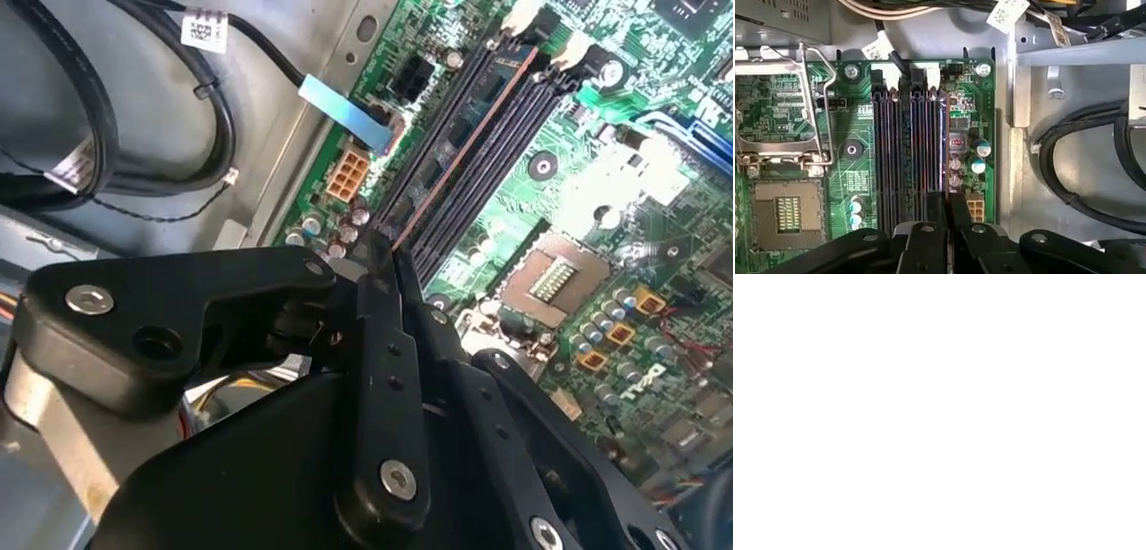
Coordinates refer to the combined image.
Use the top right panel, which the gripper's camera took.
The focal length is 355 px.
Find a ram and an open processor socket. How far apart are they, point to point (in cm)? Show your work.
Ram: at (947, 156), depth ≈ 19.5 cm
Open processor socket: at (780, 202), depth ≈ 20.1 cm
Difference in the image plane ≈ 9.8 cm
Depth difference = 20.1 - 19.5 = 0.6 cm
Straight-line distance = √(difference in the image plane² + depth difference²) = √(9.8² + 0.6²) = 9.8 cm
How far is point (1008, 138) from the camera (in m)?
0.213
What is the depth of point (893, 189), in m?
0.197
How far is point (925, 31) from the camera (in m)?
0.202
